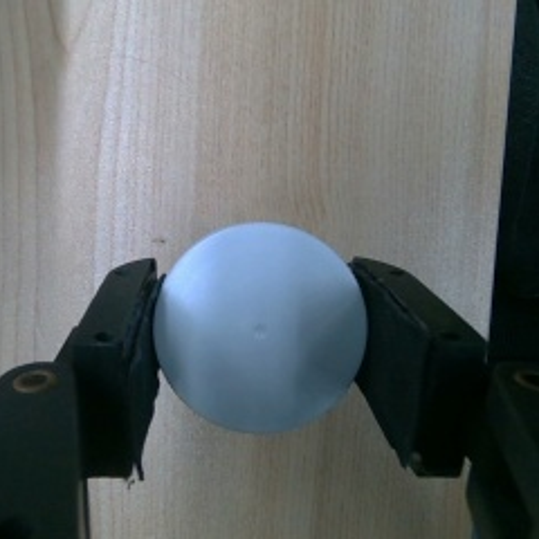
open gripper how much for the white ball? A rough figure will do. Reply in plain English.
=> The width of the white ball is 37 millimeters.
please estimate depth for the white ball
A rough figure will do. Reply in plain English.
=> The white ball is at a depth of 84 millimeters.
